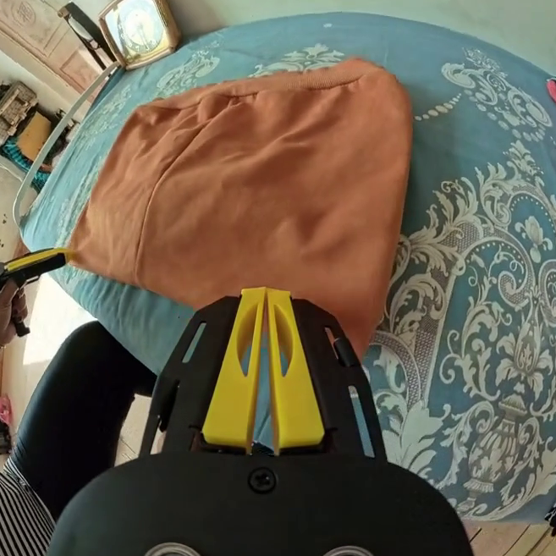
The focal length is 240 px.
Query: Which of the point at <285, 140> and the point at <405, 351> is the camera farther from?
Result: point at <285, 140>
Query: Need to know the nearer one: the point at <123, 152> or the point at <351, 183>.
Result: point at <351, 183>
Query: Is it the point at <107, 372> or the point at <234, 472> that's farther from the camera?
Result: point at <107, 372>
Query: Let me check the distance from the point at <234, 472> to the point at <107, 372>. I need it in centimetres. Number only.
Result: 46.6
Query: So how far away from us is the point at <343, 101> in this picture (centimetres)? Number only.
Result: 32.3
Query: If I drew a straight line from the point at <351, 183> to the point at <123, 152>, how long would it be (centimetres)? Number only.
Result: 53.8
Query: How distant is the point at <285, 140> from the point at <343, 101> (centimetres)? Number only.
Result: 13.3
